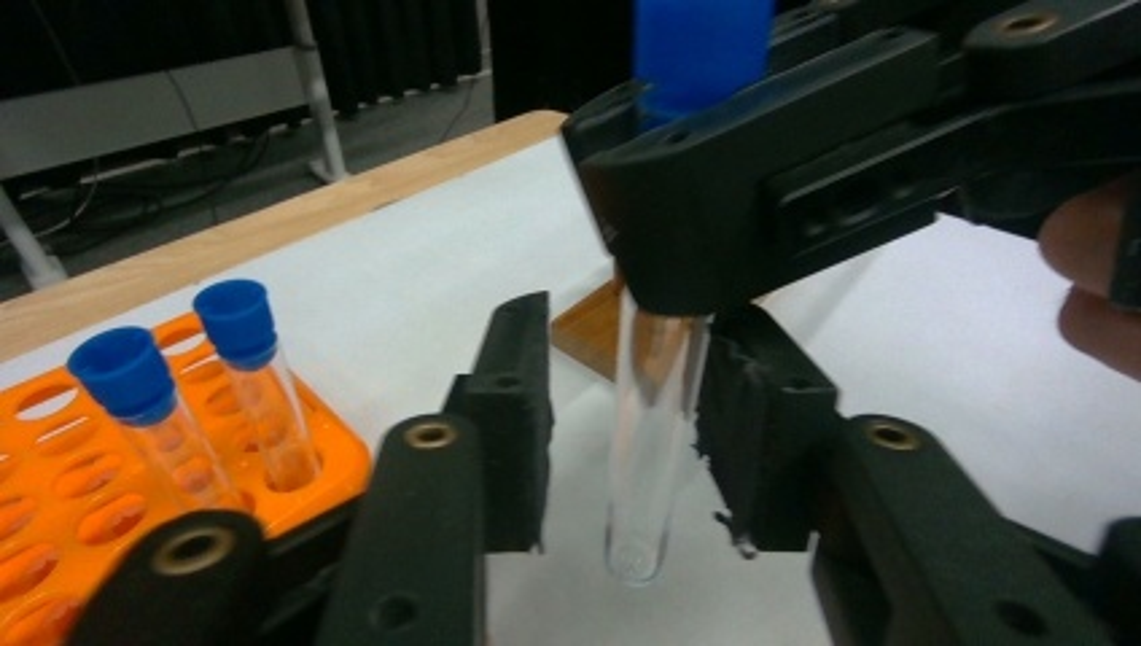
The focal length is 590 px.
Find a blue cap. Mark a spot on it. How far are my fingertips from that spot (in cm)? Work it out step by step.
Where the fingertips would meet: at (620, 362), depth ~ 11.4 cm
Blue cap: at (117, 364), depth ~ 12.8 cm
Forward = object depth - fingertip depth = 12.8 - 11.4 = 1.4 cm
Right of the fingertips ~ -11.0 cm
Down from the fingertips ~ 0.2 cm
Total distance = sqrt(forward**2 + right**2 + down**2) = sqrt(1.4**2 + (-11.0)**2 + 0.2**2) = 11.1 cm
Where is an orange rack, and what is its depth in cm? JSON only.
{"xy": [84, 504], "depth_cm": 17.3}
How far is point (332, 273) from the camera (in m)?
0.351
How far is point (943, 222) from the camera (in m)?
0.416
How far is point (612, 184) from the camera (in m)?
0.071
